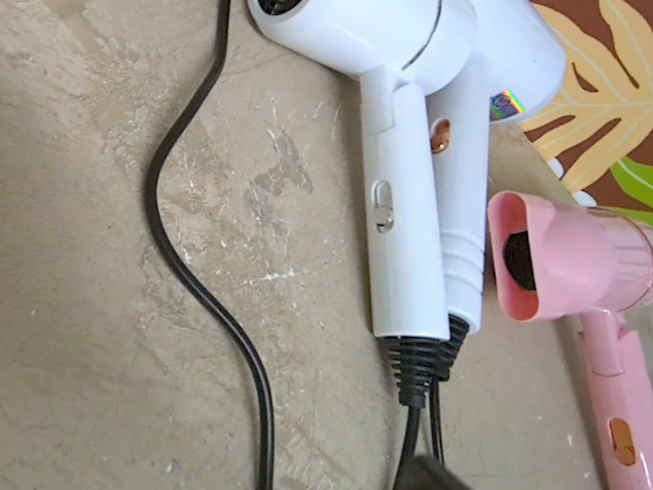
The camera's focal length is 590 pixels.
Which sits in front relative to the camera, the spot at pixel (576, 103) or the spot at pixel (8, 139)?
The spot at pixel (8, 139)
What depth does the camera see the spot at pixel (513, 80) at? [mm] A rough figure will do.
433 mm
The spot at pixel (24, 322) and the spot at pixel (186, 457): which is further from the camera?
The spot at pixel (186, 457)
The spot at pixel (180, 379) — depth? [mm] A rough figure will do.
223 mm
